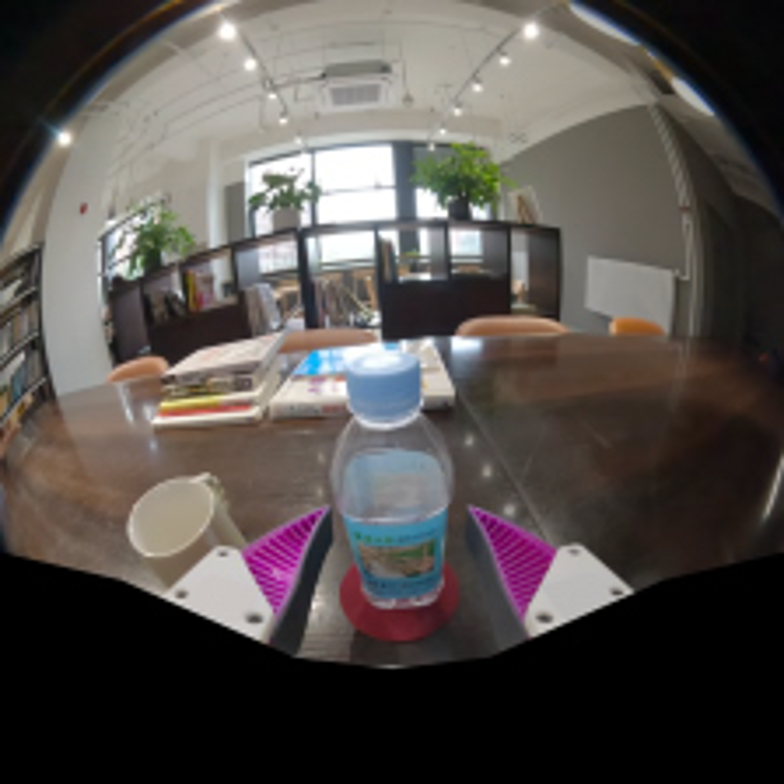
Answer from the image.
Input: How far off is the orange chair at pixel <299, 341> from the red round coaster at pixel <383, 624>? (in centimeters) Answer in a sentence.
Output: The red round coaster at pixel <383, 624> and the orange chair at pixel <299, 341> are 79.9 cm apart.
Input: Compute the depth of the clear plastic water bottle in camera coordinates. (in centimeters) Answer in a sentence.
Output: In this image, the depth of the clear plastic water bottle is roughly 12.4 cm.
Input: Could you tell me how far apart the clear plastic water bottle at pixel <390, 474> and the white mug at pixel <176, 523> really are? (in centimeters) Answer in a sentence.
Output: In the real scene, the clear plastic water bottle at pixel <390, 474> and the white mug at pixel <176, 523> are separated by 18.2 cm, point to point.
